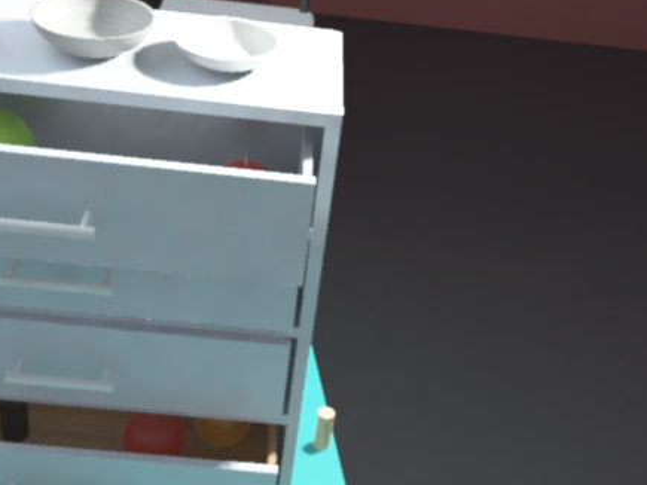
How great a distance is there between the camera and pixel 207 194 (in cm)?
91.1

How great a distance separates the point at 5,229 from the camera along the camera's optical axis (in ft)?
2.924

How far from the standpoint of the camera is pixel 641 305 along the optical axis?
282.4cm

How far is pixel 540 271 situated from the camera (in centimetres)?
290.9

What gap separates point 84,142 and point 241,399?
330 millimetres

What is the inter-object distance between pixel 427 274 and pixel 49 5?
1890 millimetres

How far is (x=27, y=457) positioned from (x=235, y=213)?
412mm

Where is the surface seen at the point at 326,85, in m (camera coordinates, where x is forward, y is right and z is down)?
(1.036, 0.003, -0.155)

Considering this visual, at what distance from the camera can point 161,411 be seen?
119.2 centimetres

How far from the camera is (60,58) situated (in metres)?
1.017

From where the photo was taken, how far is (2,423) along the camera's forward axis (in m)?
1.265

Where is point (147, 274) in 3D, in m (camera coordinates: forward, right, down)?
(1.073, -0.181, 0.033)

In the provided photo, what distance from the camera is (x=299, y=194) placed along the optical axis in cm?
91.0

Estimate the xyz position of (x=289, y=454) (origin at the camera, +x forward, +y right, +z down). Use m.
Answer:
(1.227, -0.040, 0.251)

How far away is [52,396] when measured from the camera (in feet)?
3.822
